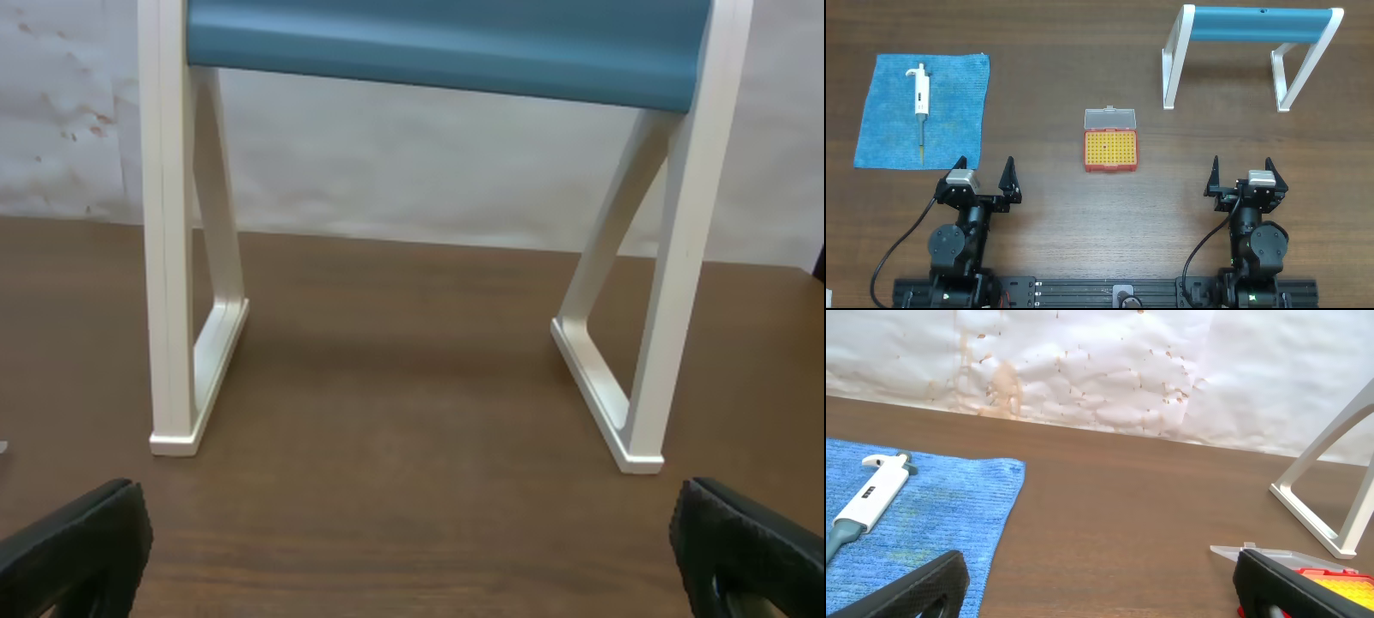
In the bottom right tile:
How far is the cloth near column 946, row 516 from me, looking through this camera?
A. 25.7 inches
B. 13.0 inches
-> B. 13.0 inches
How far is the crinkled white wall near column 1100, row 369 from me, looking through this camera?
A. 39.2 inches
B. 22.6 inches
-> B. 22.6 inches
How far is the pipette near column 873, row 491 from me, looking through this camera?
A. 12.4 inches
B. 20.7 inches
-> A. 12.4 inches
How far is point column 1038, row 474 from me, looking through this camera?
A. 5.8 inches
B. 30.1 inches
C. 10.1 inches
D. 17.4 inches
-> D. 17.4 inches
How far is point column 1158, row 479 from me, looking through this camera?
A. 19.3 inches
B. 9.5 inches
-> A. 19.3 inches
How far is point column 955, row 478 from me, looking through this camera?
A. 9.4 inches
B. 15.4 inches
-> B. 15.4 inches
